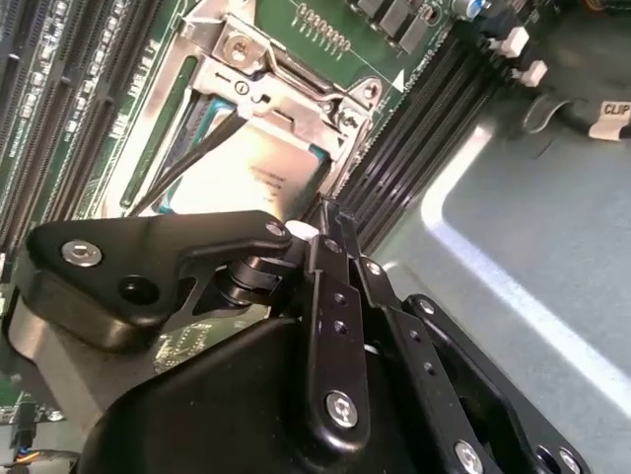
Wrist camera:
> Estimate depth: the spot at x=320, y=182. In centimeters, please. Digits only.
15.2
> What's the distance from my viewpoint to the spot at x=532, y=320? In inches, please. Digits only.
5.7
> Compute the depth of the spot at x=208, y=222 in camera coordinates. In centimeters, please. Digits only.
9.7
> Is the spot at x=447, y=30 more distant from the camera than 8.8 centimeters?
yes
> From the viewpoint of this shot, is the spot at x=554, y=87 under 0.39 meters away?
yes
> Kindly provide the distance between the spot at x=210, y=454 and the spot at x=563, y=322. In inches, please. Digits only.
5.3
